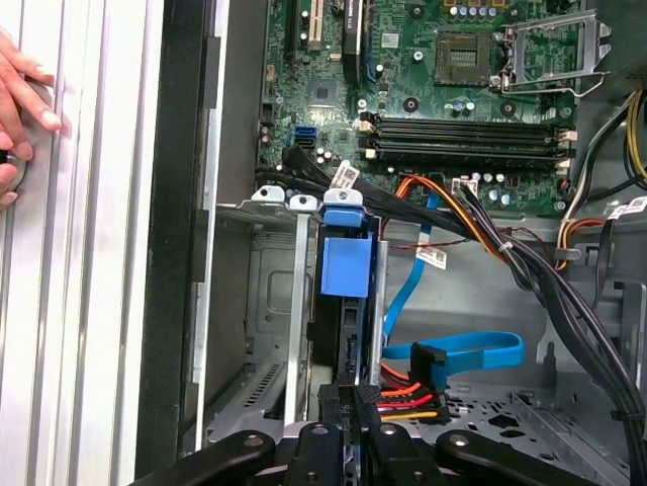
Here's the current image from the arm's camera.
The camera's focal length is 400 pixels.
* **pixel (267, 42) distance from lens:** 13.0 inches
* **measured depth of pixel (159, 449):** 6.8 inches
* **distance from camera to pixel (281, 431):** 8.1 inches
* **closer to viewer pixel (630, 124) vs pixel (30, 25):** pixel (630, 124)
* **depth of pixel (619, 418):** 7.9 inches
